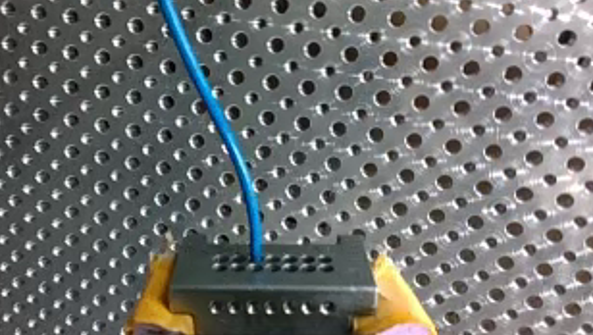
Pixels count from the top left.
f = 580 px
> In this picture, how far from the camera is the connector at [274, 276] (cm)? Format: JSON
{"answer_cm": 11.8}
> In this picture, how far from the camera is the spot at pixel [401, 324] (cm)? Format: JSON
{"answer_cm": 11.3}
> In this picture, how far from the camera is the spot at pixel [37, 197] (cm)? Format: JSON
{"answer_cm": 36.5}
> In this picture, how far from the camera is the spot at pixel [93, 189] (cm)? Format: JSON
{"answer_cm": 35.6}
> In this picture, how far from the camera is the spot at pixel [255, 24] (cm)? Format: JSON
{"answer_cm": 31.3}
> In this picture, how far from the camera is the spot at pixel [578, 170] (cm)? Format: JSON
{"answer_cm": 30.5}
